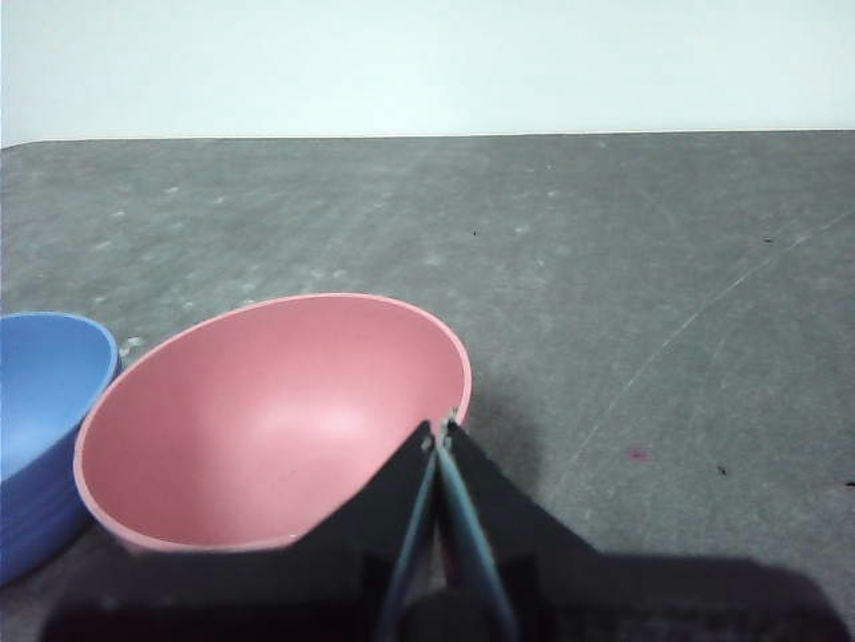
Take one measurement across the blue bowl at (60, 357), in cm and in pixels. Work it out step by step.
True size ≈ 11.3 cm
Opposite edges: (60, 313), (60, 546)
Size in pixels = 546 - 313 = 233 px
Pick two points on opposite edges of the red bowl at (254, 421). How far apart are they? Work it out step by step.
True size ≈ 14.2 cm
Opposite edges: (109, 528), (415, 307)
Size in pixels = √((415 - 109)² + (528 - 307)²) = 377 px
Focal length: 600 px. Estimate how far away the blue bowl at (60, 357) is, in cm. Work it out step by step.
Depth = focal length × true size / size in pixels = 600 × 11.3 / 233 = 29.1 cm
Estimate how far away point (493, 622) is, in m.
0.072
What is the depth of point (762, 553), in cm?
24.1
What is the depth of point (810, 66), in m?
0.639
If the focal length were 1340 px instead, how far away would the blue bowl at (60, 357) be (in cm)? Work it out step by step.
Depth = focal length × true size / size in pixels = 1340 × 11.3 / 233 = 65.0 cm
